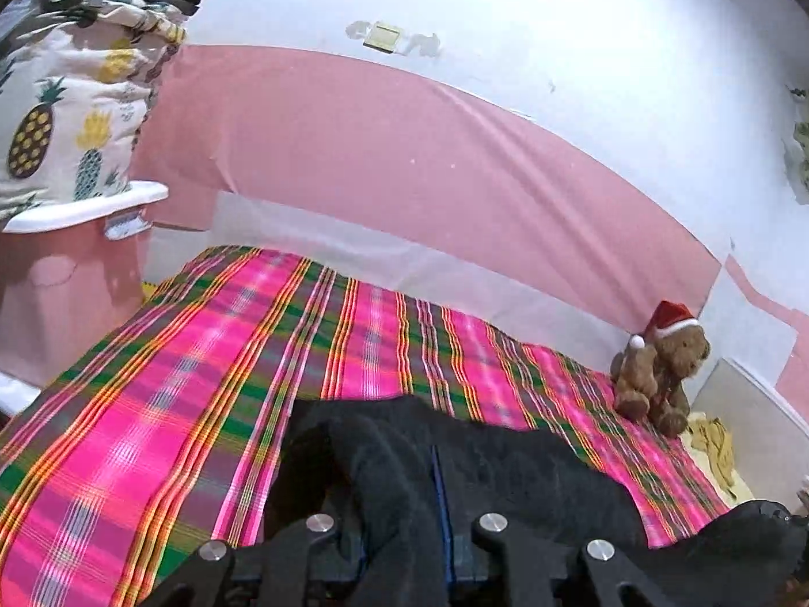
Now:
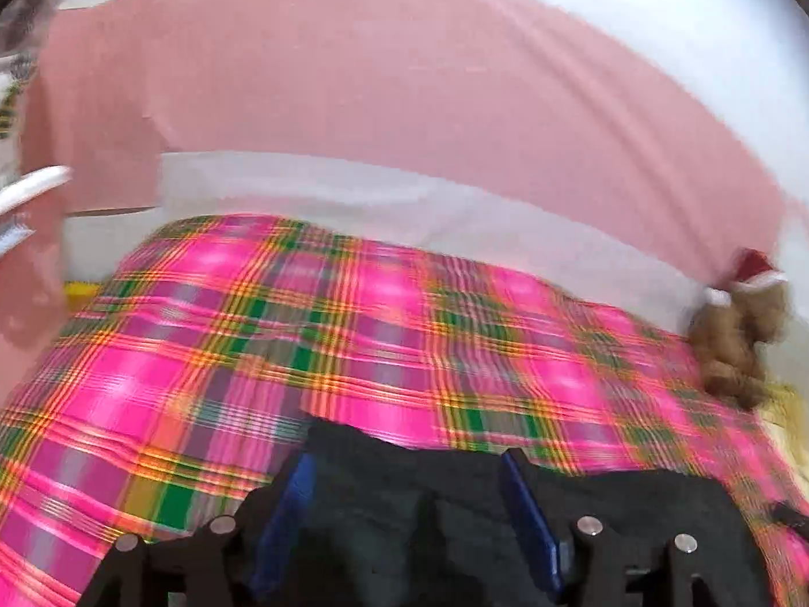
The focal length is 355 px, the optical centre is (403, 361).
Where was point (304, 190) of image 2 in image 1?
[320, 239]
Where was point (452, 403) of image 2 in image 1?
[407, 379]
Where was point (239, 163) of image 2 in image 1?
[276, 211]
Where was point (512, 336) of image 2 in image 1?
[455, 352]
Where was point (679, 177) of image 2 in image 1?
[604, 245]
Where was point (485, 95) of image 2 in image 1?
[454, 184]
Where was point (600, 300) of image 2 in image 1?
[534, 341]
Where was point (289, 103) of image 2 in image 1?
[318, 173]
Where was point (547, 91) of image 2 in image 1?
[501, 181]
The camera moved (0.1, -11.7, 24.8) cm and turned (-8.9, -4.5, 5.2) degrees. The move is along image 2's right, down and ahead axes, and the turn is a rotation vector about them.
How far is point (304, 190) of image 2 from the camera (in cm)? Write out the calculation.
Same point in image 1: (320, 239)
Lens distortion: too large to triangulate
Estimated depth: about 60.5 cm
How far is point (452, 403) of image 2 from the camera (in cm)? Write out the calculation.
Same point in image 1: (407, 379)
Lens distortion: small
Corrected for the turn = (407, 379) rotated by (8.9, 4.5, -5.2) degrees = (434, 322)
Disparity in y = 322 - 403 = -81 px
Pixels from centre = 322 - 361 = -39 px
Depth = (focal length * move down - pixels from centre * move ahead) / disparity = (355 * (-11.7) - (-39) * 24.8) / (-81) = (-4153.5 - (-967.2)) / (-81) = -3186.3 / (-81) = 39.3 cm
